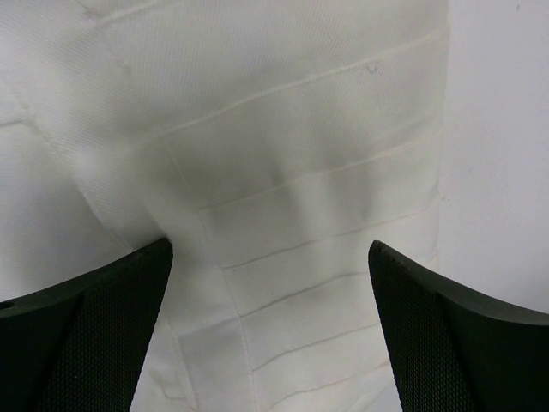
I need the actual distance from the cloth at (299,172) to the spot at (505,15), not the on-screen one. Looks like 12.5 cm.
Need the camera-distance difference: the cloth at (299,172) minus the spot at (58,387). It's 8.5 cm deeper.
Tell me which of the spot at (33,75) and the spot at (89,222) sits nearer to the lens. The spot at (33,75), by the look of it.
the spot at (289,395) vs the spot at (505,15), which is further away Looks like the spot at (289,395).
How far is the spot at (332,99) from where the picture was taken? Close to 15.0 cm.
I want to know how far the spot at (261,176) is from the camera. I'd say 15.4 cm.
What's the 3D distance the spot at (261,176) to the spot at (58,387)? I'd say 10.4 cm.
